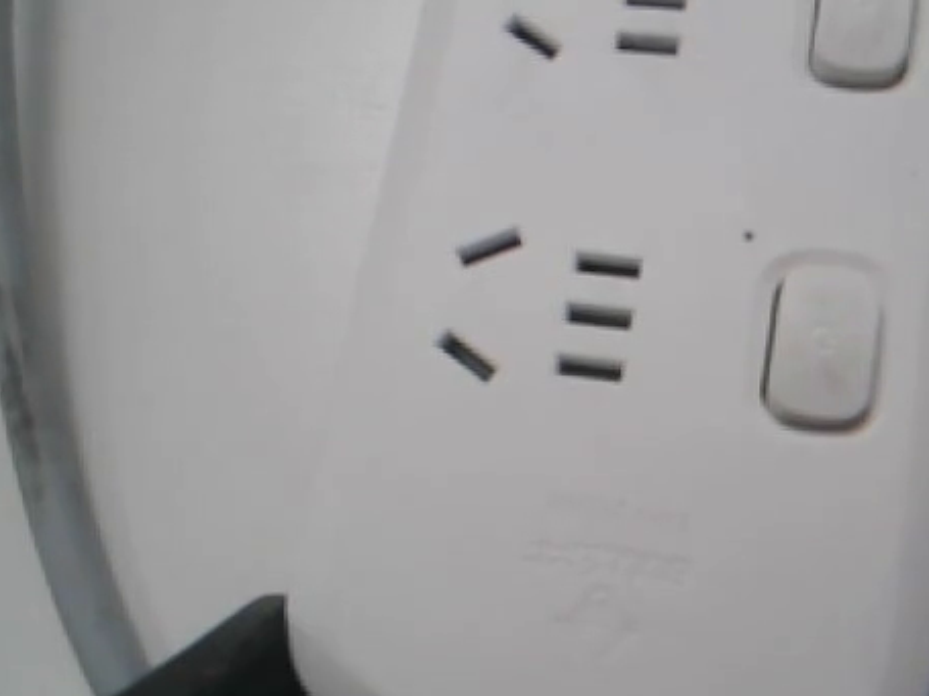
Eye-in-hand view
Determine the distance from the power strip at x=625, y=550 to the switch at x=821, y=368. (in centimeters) The distance is about 2.8 cm.
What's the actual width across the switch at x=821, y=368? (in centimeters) Close to 1.1 cm.
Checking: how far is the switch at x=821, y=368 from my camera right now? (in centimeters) That's 10.5 cm.
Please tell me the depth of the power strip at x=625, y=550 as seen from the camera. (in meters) The power strip at x=625, y=550 sits about 0.101 m away.
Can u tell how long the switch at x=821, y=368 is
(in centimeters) Probably 1.8 cm.
